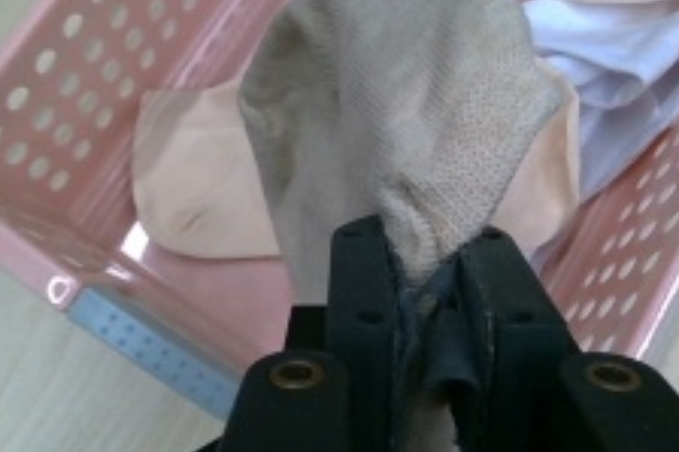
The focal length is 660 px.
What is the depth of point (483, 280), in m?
0.09
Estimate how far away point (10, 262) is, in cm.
18.8
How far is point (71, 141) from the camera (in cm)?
24.6
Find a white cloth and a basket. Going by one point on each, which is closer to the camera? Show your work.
White cloth: pixel (619, 43), depth ~ 25.4 cm
Basket: pixel (7, 180), depth ~ 22.7 cm
Comparison: 22.7 < 25.4
Closer to the camera: basket
